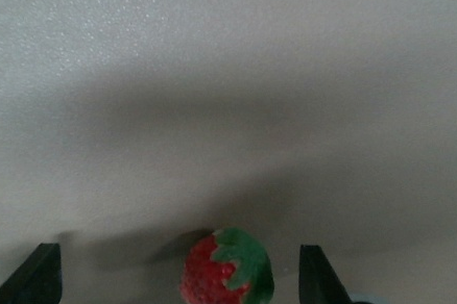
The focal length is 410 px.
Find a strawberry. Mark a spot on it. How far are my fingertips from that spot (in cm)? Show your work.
Where the fingertips would meet: at (181, 253), depth ≈ 16.4 cm
Strawberry: at (227, 276), depth ≈ 13.3 cm
Ahead = object depth − fingertip depth = 13.3 − 16.4 = -3.1 cm
Right of the fingertips ≈ 1.7 cm
Down from the fingertips ≈ -0.4 cm
Straight-line distance = √(ahead² + right² + down²) = √((-3.1)² + 1.7² + (-0.4)²) = 3.6 cm
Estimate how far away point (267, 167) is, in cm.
15.6
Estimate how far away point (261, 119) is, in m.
0.154
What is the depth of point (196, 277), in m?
0.137
